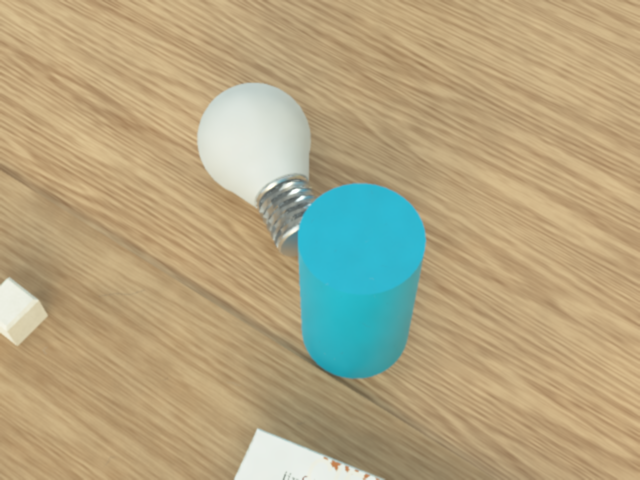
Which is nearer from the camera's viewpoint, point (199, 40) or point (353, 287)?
point (353, 287)

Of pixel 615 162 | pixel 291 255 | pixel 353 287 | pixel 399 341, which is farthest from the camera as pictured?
pixel 615 162

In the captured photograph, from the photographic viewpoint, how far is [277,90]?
420 mm

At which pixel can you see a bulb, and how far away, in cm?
(261, 155), 40.5 cm

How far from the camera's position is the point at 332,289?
334mm

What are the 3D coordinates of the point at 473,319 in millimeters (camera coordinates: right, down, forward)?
(67, 34, 414)

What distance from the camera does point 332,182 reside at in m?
0.449

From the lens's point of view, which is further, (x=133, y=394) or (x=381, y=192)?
(x=133, y=394)

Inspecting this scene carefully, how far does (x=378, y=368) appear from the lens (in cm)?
39.6

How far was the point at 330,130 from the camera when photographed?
46.4 centimetres

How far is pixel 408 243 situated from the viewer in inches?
13.44

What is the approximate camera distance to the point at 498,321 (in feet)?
1.357

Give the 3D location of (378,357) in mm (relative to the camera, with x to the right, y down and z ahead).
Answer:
(24, 47, 385)

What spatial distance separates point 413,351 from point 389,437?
0.040 meters

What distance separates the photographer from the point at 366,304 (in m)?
0.338

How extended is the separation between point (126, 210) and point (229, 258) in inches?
2.16

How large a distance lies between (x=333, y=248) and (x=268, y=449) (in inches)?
3.22

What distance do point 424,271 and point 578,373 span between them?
0.079 metres
